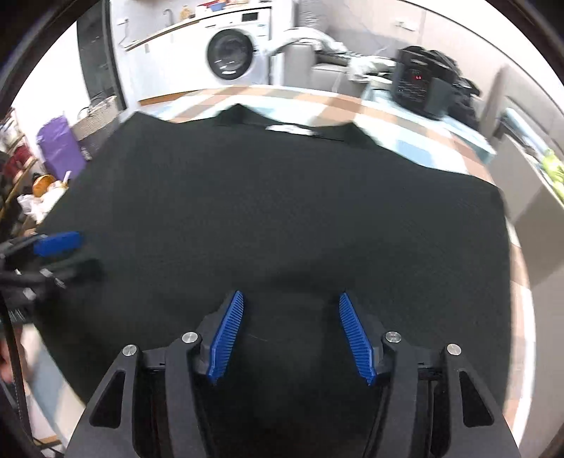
How far away from the viewer does pixel (269,63) sit?
Answer:
Depth: 53.6 inches.
Which one is more in the foreground, pixel (381,152) or pixel (457,215)?
Answer:
Pixel (457,215) sits closer.
From the camera, how far is pixel (441,87)?
Answer:
Depth: 20.7 inches.
pixel (231,203) vs pixel (248,419), which is further away
Answer:
Pixel (231,203) is the more distant one.
Can you estimate how far pixel (231,203) is from pixel (441,87)?
Answer:
Close to 37.1 inches.
Tell me how far into the scene pixel (421,238) sits, measured from the camera.
Answer:
Estimated at 5.9 inches.
